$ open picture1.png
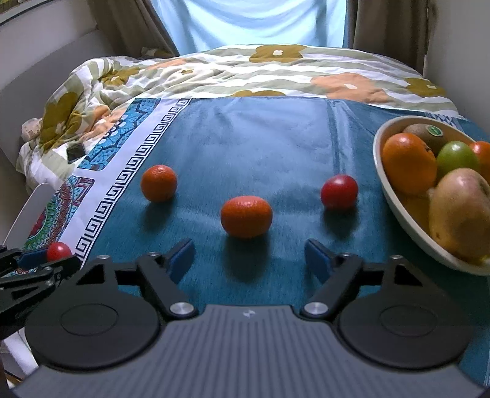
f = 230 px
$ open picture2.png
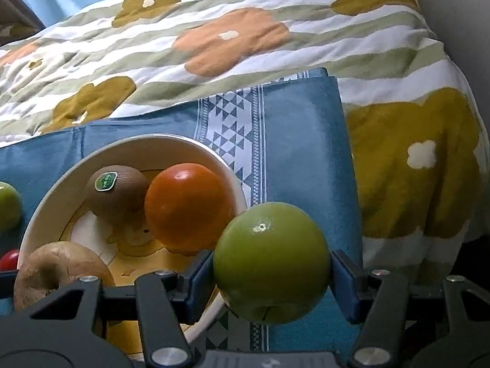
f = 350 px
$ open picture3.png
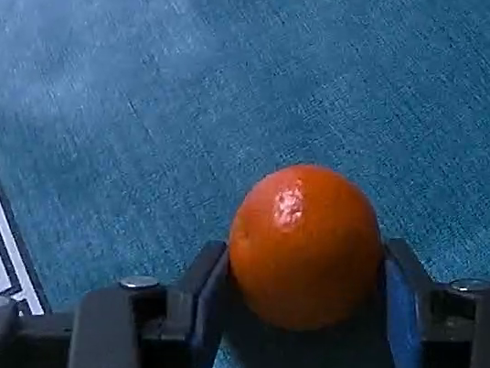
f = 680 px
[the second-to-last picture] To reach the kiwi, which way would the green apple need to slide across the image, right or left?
Left.
